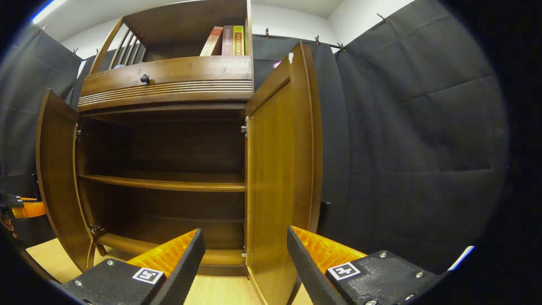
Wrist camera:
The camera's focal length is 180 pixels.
Query: Tell me the distance from the camera to the point at (123,124). Round it.
Result: That's 58 cm.
Query: Tell me the distance from the camera to the small round knob at (144,78). Round it.
Result: That's 35 cm.
Query: Tell me the distance from the camera to the point at (338,259). Round it.
Result: That's 9 cm.
Query: Tell me the distance from the camera to the point at (325,77). Round it.
Result: That's 110 cm.
Query: Tell me the distance from the camera to the point at (147,92). Round it.
Result: That's 36 cm.
Query: Tell me the distance from the camera to the point at (373,151). Round it.
Result: That's 90 cm.
